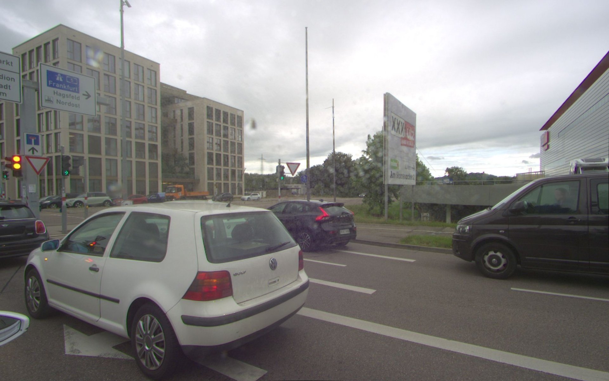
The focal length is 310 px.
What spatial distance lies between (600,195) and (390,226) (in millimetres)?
8651

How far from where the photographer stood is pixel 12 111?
58824mm

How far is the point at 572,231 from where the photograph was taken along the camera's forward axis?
5299 mm

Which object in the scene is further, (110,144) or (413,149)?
(110,144)

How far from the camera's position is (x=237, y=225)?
321 centimetres

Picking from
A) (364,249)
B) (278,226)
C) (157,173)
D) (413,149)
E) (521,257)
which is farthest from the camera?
(157,173)

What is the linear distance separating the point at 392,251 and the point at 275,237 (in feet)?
20.3

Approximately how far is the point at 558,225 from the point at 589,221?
0.41 metres

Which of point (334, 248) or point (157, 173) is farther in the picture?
point (157, 173)

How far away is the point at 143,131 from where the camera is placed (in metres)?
66.0

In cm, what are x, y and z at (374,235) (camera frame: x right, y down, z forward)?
(252, 135, 1128)

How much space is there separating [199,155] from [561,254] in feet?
250

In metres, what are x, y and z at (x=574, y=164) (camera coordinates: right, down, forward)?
(24.93, -2.79, 28.76)

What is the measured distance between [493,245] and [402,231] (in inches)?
239

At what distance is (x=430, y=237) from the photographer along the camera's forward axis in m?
9.93

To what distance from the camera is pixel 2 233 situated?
661 centimetres

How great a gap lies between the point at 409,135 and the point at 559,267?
1320cm

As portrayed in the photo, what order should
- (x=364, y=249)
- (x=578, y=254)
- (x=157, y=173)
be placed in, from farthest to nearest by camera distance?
(x=157, y=173), (x=364, y=249), (x=578, y=254)

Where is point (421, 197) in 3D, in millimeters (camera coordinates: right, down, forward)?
(8847, 75, 23589)

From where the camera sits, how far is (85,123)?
5100 cm

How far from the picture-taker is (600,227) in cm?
509

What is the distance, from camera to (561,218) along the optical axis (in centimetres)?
540
